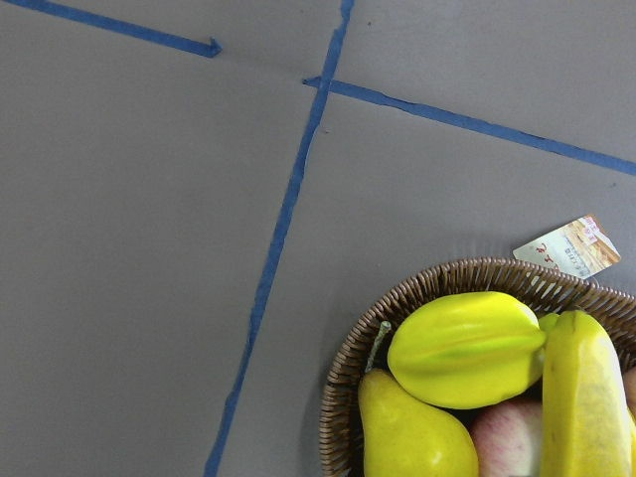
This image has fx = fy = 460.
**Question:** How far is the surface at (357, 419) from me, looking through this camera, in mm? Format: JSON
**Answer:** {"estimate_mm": 324}

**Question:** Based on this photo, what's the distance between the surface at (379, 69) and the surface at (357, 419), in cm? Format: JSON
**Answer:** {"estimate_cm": 26.8}

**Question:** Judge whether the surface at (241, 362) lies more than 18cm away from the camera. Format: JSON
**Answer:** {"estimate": true}

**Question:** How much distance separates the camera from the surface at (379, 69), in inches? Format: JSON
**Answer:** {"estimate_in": 14.5}

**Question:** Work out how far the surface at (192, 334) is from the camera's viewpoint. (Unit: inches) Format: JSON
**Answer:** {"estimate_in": 13.9}

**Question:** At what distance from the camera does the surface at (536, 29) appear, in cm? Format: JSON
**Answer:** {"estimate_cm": 37.3}

